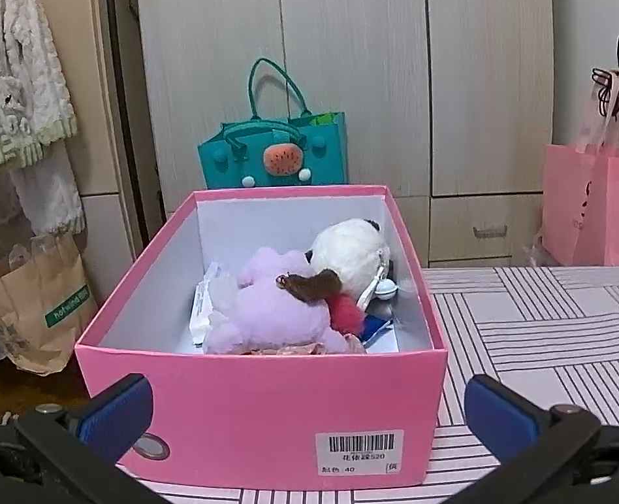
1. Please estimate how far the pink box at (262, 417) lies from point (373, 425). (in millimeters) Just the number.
61
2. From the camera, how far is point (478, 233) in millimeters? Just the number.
1282
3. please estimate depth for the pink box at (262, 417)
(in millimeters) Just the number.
252
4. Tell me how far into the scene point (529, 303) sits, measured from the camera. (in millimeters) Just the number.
473
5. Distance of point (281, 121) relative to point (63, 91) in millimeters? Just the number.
593
